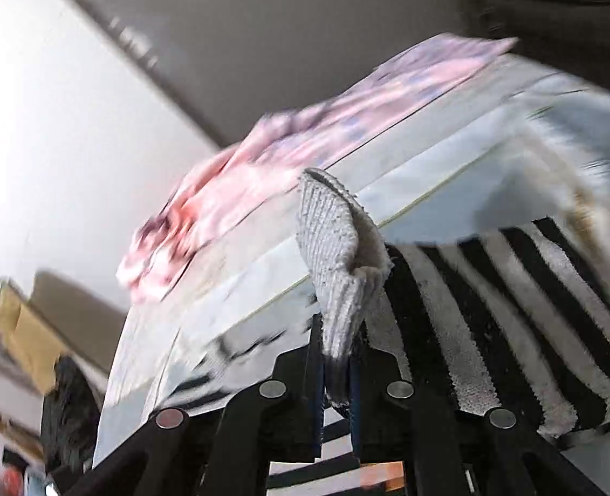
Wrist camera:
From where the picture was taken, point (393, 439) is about 6 cm away.
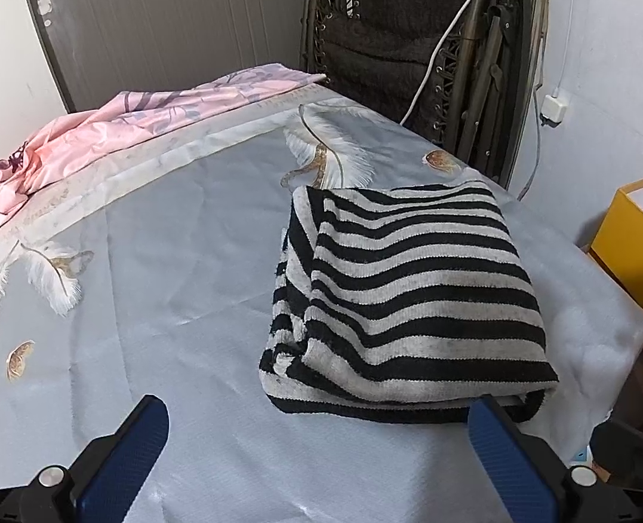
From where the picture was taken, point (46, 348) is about 32 cm away.
